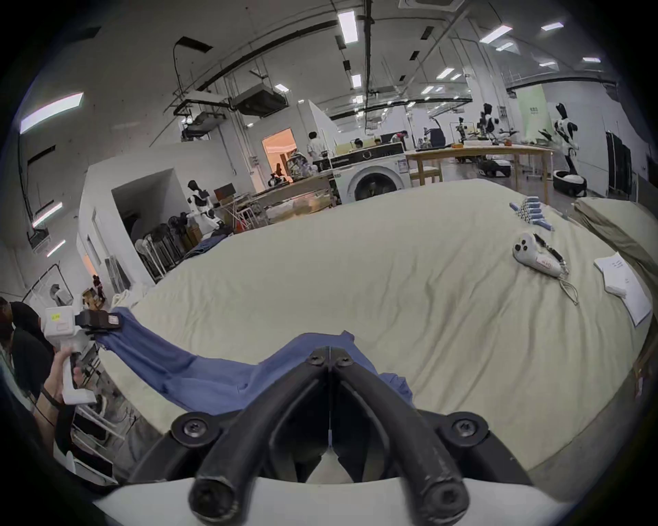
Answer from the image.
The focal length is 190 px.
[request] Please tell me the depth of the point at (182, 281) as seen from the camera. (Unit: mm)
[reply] About 781 mm.
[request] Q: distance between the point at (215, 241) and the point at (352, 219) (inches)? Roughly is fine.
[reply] About 38 in.
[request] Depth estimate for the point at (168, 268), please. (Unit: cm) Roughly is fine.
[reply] About 373 cm.
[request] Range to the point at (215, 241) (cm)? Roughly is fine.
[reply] About 119 cm.
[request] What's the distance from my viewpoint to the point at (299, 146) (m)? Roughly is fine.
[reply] About 5.60 m.
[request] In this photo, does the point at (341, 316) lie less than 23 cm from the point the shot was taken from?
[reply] No.
